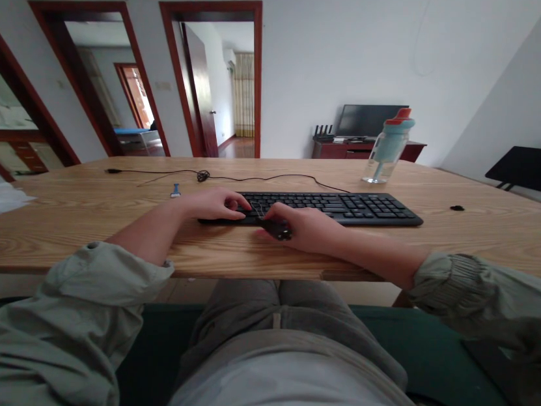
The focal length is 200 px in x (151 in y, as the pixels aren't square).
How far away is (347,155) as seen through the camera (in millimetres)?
2433

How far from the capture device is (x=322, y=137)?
2.44m

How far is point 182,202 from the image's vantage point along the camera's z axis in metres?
0.29

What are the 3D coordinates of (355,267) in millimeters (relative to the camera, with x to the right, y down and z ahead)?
(112, 114, 266)

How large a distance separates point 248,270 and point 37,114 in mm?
3004

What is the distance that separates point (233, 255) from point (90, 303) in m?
0.17

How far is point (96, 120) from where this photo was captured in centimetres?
236.6

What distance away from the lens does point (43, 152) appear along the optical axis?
88.58 inches

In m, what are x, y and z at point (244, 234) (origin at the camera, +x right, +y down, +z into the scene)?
(-0.047, 0.072, 0.345)

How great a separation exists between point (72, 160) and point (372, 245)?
314.4cm

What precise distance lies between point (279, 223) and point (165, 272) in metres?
0.17

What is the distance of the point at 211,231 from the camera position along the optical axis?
349 mm

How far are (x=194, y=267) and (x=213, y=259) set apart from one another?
29 millimetres

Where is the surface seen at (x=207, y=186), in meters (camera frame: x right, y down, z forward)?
(-0.178, -0.060, 0.559)

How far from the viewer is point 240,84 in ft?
16.41

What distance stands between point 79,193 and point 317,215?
0.58 metres

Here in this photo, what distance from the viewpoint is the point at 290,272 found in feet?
0.88

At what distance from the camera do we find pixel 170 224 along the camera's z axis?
266 millimetres
